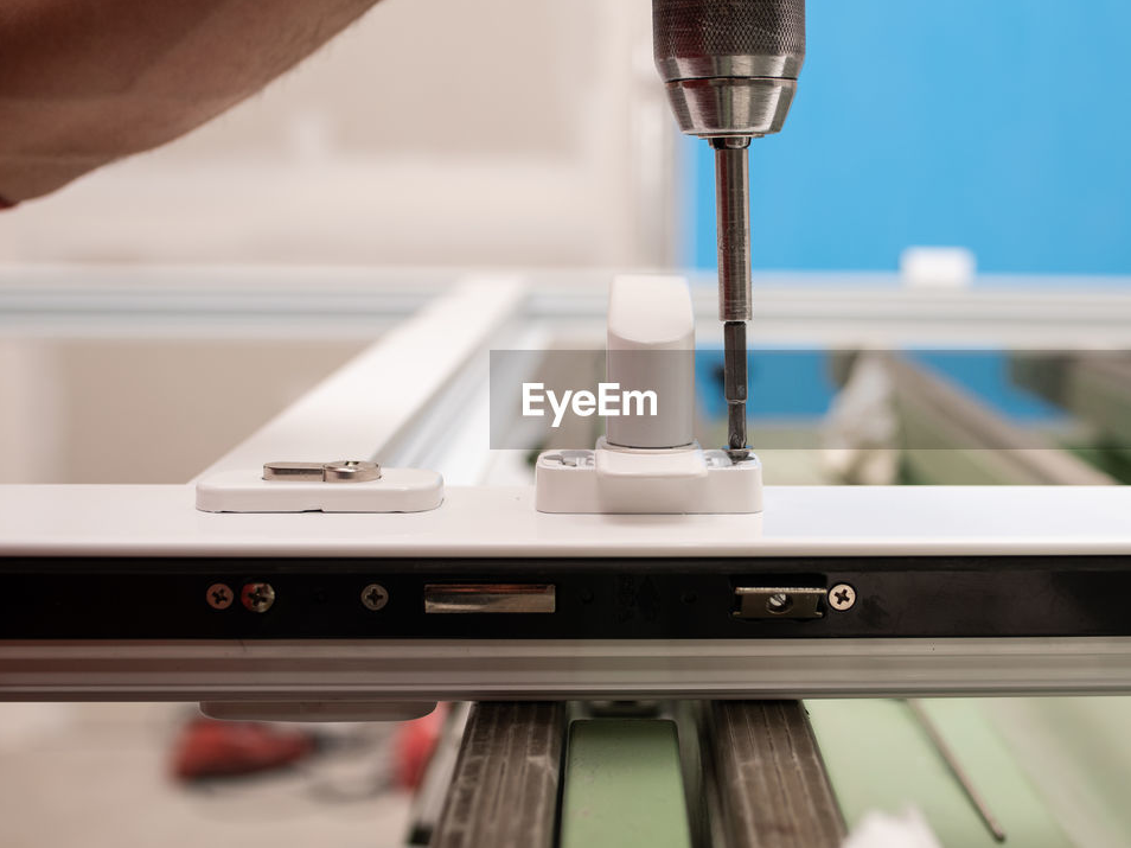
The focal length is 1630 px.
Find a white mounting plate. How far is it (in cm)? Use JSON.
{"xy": [320, 492], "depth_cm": 48.6}
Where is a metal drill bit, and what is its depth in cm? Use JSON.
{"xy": [733, 280], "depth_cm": 48.0}
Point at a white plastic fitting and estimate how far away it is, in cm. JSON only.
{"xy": [650, 440], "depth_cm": 48.8}
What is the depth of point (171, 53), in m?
0.510
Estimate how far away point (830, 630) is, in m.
0.464
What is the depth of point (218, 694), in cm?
47.2
